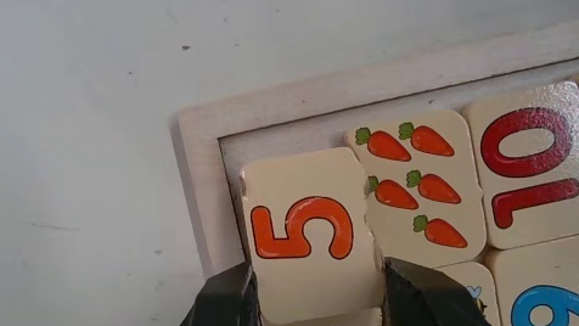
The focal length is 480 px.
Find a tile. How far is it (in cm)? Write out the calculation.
Pixel: (540, 186)
Edge pixels: (523, 92), (551, 239)
Apparent span = sqrt((551 - 523)**2 + (239 - 92)**2) = 150 px
Physical span ~ 3.5 cm
Depth = focal length * physical span / apparent span = 480 * 3.5 / 150 = 11.2 cm
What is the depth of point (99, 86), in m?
0.114
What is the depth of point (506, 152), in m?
0.111
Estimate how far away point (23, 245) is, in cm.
11.6
